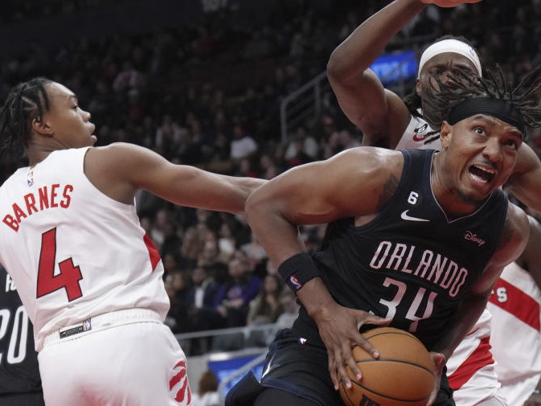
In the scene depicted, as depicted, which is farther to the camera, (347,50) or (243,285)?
(243,285)

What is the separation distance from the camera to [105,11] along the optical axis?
85.4 feet

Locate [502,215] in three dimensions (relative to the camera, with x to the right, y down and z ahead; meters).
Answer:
(0.82, 0.04, 3.65)

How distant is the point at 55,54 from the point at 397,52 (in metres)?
11.0

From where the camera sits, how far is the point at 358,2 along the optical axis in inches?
893

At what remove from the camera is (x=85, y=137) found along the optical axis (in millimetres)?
4396

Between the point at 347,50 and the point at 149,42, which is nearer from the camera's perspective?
the point at 347,50

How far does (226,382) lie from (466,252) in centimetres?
755

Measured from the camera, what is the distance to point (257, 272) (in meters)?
13.3

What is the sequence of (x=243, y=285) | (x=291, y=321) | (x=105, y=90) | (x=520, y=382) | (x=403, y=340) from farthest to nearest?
(x=105, y=90) > (x=243, y=285) > (x=291, y=321) > (x=520, y=382) > (x=403, y=340)

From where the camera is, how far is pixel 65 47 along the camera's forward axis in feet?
85.5

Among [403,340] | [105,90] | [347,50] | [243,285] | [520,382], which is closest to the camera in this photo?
[403,340]

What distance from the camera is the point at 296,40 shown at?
20.8 metres

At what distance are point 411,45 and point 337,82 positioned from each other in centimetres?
1458

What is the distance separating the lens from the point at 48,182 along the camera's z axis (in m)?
3.91

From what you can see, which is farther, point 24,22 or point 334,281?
point 24,22

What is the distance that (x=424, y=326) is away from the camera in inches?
147

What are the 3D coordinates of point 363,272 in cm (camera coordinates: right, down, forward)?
(32, 24, 355)

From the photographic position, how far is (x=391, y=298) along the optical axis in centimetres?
355

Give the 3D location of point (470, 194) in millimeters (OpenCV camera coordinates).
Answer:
(662, -27, 3433)

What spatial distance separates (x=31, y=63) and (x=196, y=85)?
525 cm

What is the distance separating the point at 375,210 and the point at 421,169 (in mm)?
214

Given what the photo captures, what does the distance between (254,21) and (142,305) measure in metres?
20.0
